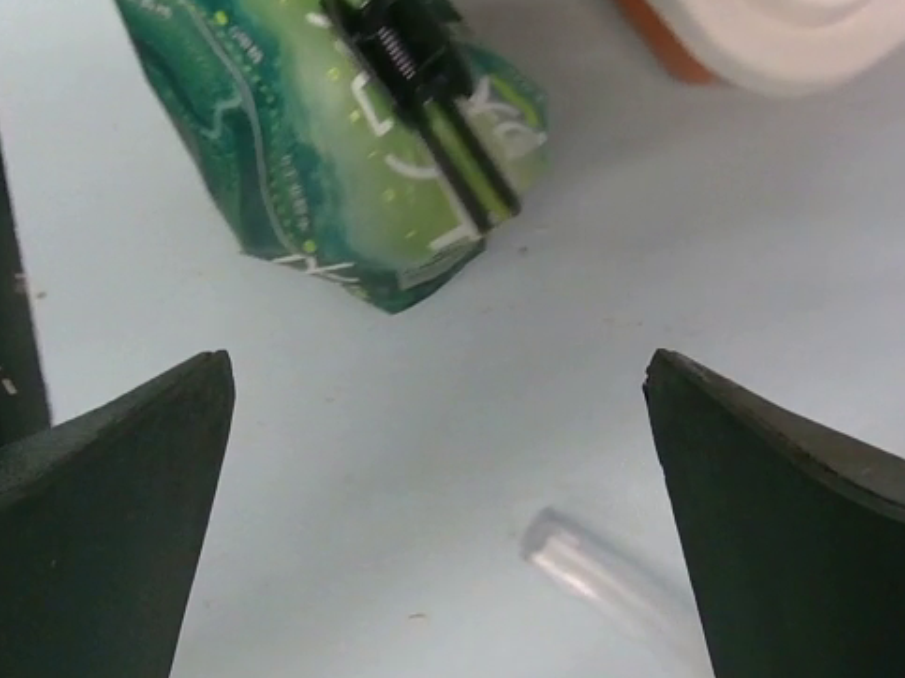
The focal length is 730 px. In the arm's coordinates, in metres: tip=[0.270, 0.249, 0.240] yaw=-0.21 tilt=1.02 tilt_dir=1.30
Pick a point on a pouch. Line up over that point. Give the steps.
Pouch: at (285, 111)
Where the gripper would land: (397, 365)
Error right in the image ≈ -0.040 m
Error up in the image ≈ 0.079 m
Image right, in the arm's axes = (cos(yaw), sin(yaw)) = (cos(-0.21), sin(-0.21)) = (0.978, -0.208)
Image up, in the arm's axes = (-sin(yaw), cos(yaw)) = (0.208, 0.978)
Move = error right × image right + error up × image up = -0.040 × (0.978, -0.208) + 0.079 × (0.208, 0.978) = (-0.023, 0.086) m
Target = tip + move = (0.270, 0.249) + (-0.023, 0.086) = (0.247, 0.335) m
Distance to move = √((-0.023)² + 0.086²) = 0.089 m
Lined up before the move (within 0.02 m)? 0.089 ≥ 0.02, so no
